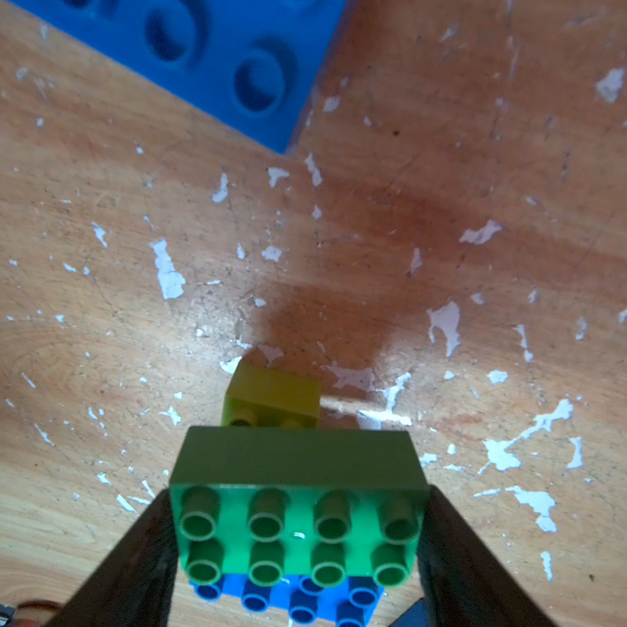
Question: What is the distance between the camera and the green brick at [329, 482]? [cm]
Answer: Roughly 8.0 cm.

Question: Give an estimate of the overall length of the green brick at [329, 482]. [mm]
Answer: Roughly 58 mm.

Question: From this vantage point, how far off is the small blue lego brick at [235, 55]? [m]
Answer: Roughly 0.061 m.

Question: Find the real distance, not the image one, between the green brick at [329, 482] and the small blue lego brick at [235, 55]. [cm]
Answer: Roughly 8.2 cm.

